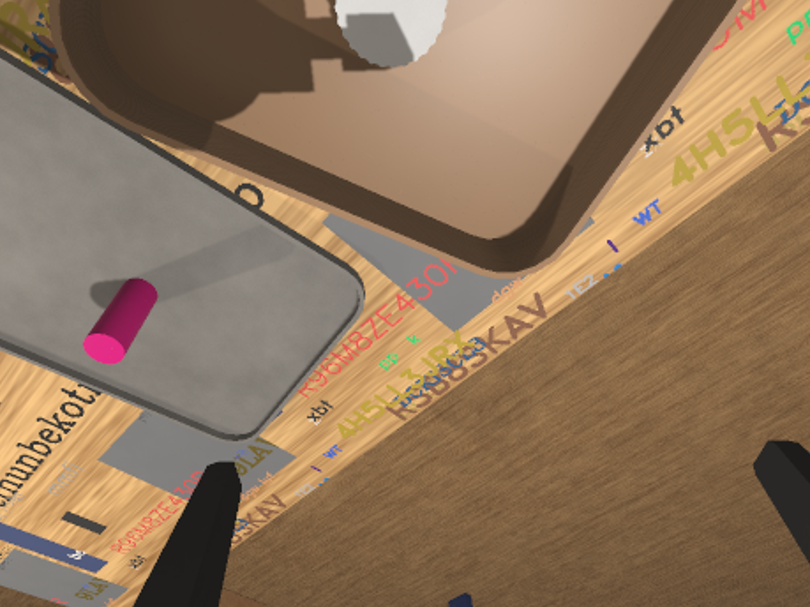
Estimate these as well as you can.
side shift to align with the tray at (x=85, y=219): 21.9 centimetres left.
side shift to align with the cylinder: 19.2 centimetres left.
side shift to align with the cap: 1.4 centimetres left.
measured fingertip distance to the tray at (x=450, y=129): 28.1 centimetres.
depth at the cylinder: 34.9 centimetres.
